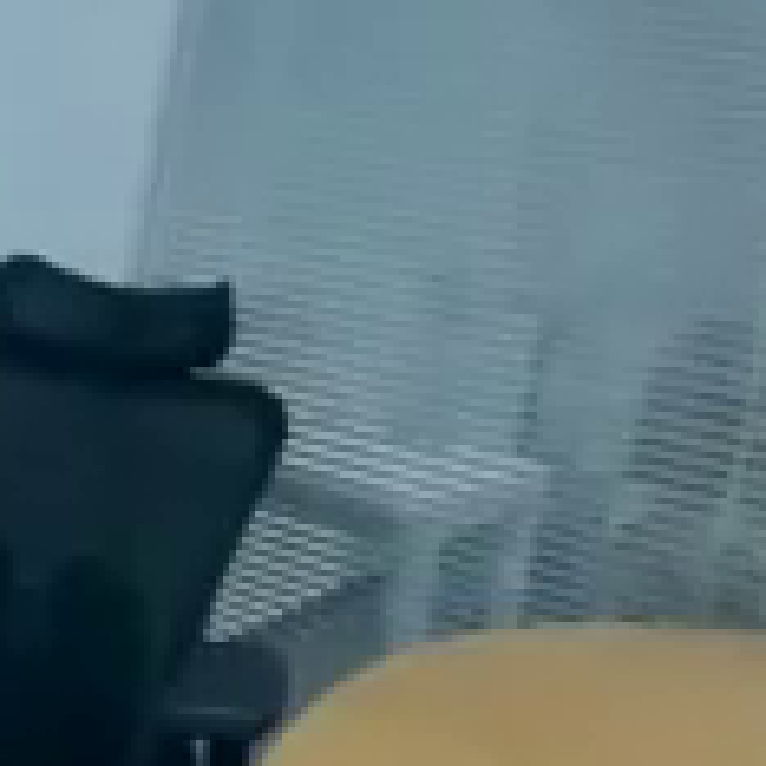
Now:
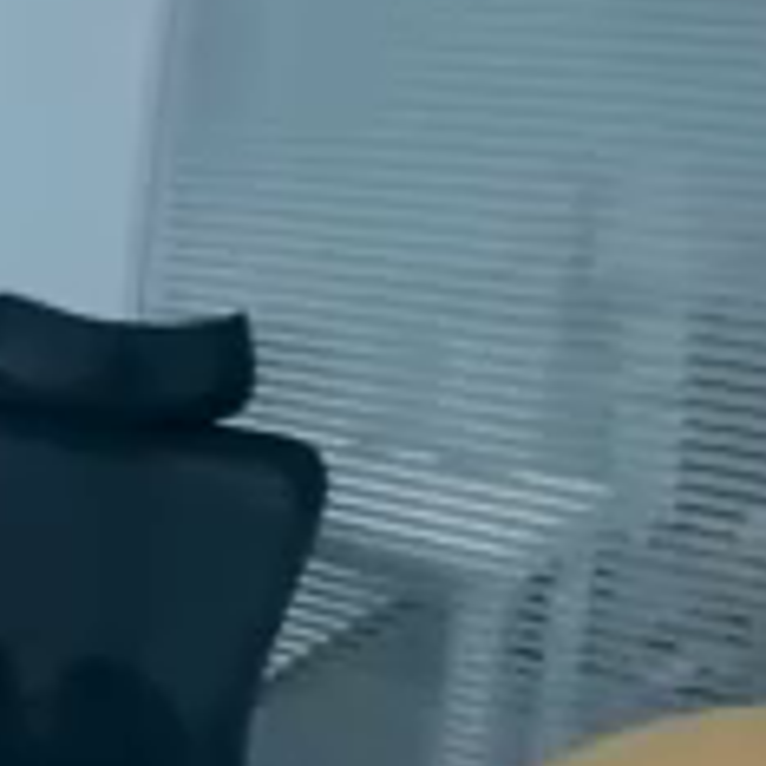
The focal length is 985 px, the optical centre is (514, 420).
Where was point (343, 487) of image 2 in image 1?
[311, 437]
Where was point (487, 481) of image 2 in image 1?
[444, 442]
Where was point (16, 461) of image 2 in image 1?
[28, 394]
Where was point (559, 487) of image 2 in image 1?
[510, 451]
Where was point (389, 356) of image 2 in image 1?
[361, 330]
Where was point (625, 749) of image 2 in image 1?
[492, 644]
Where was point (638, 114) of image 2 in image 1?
[562, 130]
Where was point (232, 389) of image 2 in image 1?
[211, 345]
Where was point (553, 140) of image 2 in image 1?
[491, 149]
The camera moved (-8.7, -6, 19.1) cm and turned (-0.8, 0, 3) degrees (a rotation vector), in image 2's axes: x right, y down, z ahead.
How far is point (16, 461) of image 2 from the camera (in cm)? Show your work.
Match in image 1: (28, 394)
Lens distortion: too large to triangulate
Estimated depth ≈ 95.7 cm
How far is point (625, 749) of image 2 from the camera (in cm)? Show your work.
Match in image 1: (492, 644)
Lens distortion: too large to triangulate
Estimated depth ≈ 74.7 cm
